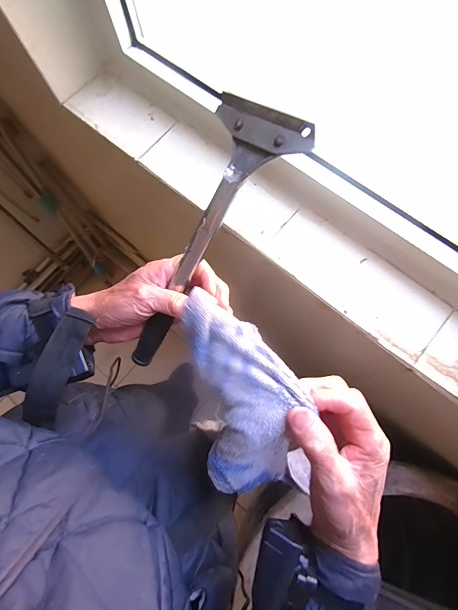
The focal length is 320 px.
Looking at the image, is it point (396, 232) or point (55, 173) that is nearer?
point (396, 232)

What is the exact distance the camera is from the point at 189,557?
343 mm

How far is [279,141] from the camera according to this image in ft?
0.856

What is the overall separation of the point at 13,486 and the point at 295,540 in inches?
8.52

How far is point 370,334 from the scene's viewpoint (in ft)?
1.391

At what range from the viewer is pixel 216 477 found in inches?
12.37

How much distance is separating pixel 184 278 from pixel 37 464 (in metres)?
0.194

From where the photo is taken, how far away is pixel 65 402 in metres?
0.447

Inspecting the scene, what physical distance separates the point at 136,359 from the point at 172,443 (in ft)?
0.458

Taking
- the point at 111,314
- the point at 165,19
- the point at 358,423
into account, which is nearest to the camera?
the point at 358,423

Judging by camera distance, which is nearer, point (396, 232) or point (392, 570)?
point (396, 232)

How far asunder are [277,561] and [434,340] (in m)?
0.321

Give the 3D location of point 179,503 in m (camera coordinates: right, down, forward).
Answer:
(-0.057, 0.227, 0.369)

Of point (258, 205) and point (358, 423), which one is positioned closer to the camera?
point (358, 423)

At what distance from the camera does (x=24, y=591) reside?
16.7 cm

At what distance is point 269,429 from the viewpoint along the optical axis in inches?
10.18

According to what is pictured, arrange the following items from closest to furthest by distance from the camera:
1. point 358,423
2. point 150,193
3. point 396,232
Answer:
1. point 358,423
2. point 396,232
3. point 150,193

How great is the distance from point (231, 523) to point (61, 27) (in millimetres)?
736

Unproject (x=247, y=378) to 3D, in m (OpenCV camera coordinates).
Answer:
(0.016, 0.062, 0.270)

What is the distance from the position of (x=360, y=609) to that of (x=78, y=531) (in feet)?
0.728

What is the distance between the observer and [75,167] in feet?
3.708

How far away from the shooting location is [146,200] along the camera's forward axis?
123.1 cm

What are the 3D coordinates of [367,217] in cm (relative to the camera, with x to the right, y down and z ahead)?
(19.1, -12.1, 44.4)
